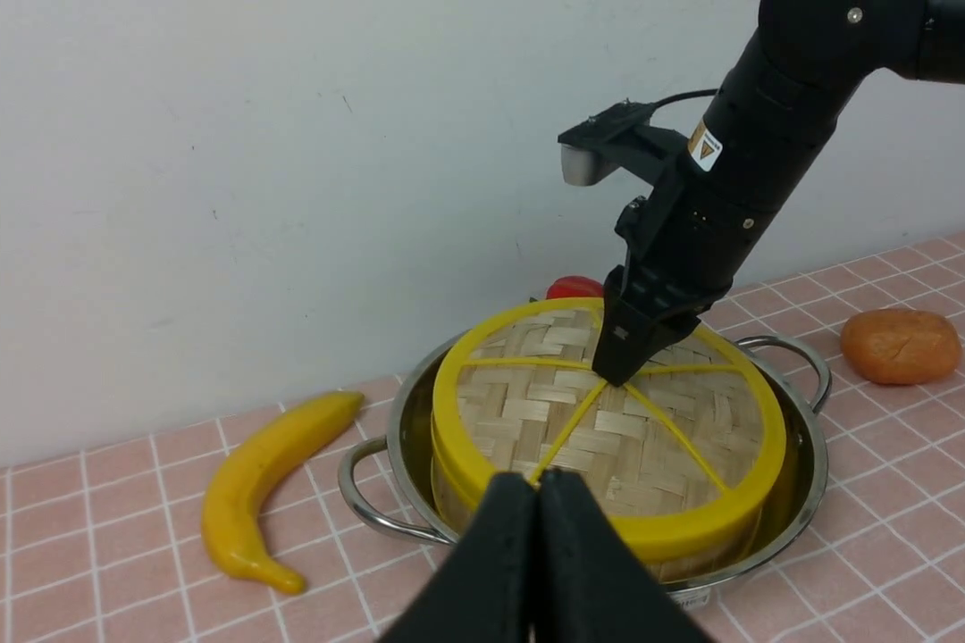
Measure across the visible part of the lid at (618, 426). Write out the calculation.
True size: about 21.1 cm
Edges: (438, 373), (776, 474)
Size in pixels = sqrt((776 - 438)^2 + (474 - 373)^2) = 353 px
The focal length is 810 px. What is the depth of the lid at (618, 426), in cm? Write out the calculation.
Depth = focal length * true size / size in pixels = 810 * 21.1 / 353 = 48.4 cm
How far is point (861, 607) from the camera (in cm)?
48.5
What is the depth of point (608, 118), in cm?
42.8
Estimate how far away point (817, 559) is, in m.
0.515
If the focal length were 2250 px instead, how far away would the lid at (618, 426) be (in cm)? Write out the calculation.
Depth = focal length * true size / size in pixels = 2250 * 21.1 / 353 = 134.5 cm
